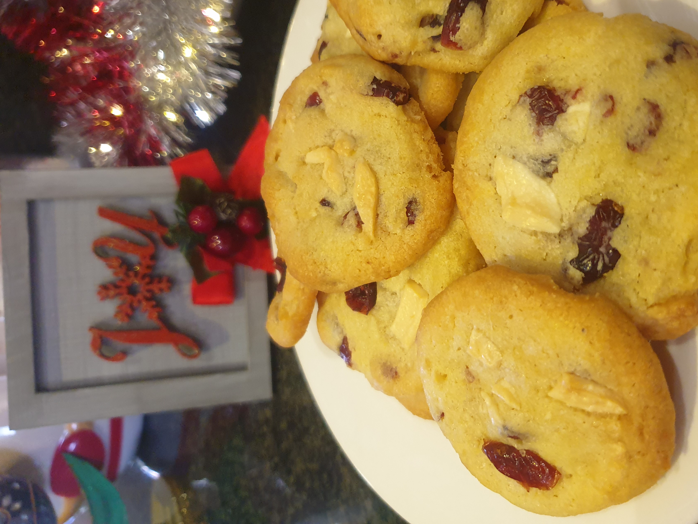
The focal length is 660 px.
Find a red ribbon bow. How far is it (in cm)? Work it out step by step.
Position in the image: (240, 190)
Endpoints: (223, 303), (261, 117)
Size in the image = √((261 - 223)² + (303 - 117)²) = 190 px
Real size ≈ 7.1 cm
Depth = focal length × real size / size in the image = 660 × 7.1 / 190 = 24.7 cm
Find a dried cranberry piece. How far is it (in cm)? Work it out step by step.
Position in the image: (599, 242)
Endpoints: (586, 283), (612, 200)
Size in the image = √((612 - 586)² + (283 - 200)²) = 87 px
Real size ≈ 1.9 cm
Depth = focal length × real size / size in the image = 660 × 1.9 / 87 = 14.4 cm
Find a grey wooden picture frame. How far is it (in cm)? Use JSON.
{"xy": [123, 392], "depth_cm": 24.0}
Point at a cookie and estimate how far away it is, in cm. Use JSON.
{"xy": [608, 165], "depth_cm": 14.4}
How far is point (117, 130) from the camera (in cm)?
24.2
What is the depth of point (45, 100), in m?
0.255
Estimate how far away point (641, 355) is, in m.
0.141
